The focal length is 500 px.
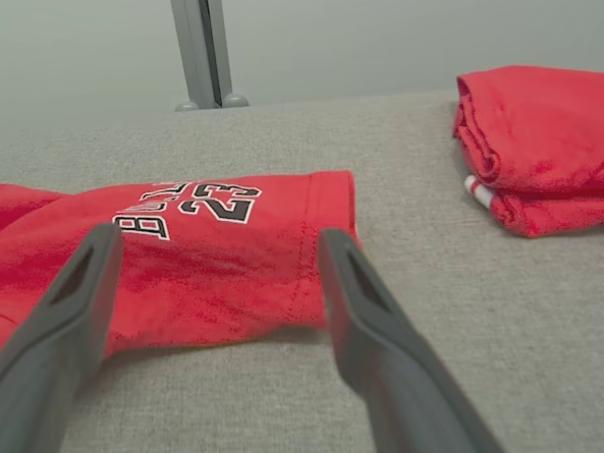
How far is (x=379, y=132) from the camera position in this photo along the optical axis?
35.1 cm

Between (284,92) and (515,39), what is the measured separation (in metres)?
0.30

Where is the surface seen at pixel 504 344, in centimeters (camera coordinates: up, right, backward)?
(-4.6, 7.8, -20.9)

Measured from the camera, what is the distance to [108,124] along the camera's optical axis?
0.40 metres

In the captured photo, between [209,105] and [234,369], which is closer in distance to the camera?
[234,369]

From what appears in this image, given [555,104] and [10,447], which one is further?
[555,104]

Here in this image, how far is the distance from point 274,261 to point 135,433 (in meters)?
0.08

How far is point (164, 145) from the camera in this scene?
351 mm

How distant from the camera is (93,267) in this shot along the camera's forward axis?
0.09m

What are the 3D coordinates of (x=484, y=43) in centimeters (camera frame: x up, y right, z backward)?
(23.3, 22.7, -65.9)

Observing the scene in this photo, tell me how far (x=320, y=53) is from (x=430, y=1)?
14.4 centimetres

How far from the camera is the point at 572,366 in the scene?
203mm

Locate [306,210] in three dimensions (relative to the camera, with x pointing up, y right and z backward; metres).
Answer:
(0.007, 0.001, -0.202)

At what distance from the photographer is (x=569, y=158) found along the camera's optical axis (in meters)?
0.27

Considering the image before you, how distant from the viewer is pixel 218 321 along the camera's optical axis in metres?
0.20

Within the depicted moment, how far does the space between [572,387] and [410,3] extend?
21.40 inches

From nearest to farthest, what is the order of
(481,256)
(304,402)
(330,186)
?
(304,402)
(330,186)
(481,256)

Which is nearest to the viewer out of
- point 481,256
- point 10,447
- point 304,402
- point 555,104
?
point 10,447

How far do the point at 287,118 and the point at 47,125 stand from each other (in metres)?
0.21

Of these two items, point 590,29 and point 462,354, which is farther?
point 590,29

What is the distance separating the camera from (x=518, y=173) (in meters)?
0.26

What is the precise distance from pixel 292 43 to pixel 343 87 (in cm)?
9.3

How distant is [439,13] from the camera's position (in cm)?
63.4
